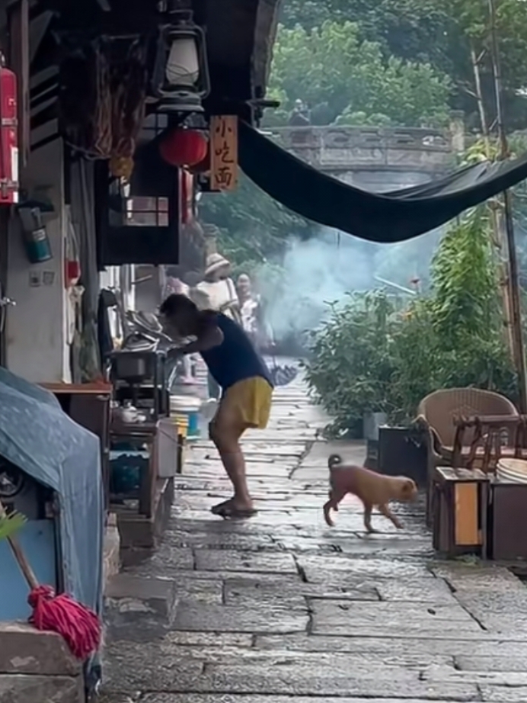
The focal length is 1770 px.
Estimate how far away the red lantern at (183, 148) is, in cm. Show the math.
Edge pixels: (159, 148), (208, 148)
Physical size ≈ 31.7 cm
Apparent size = 208 - 159 = 49 px
Depth = focal length × physical size / apparent size = 1770 × 31.7 / 49 = 1145.1 cm
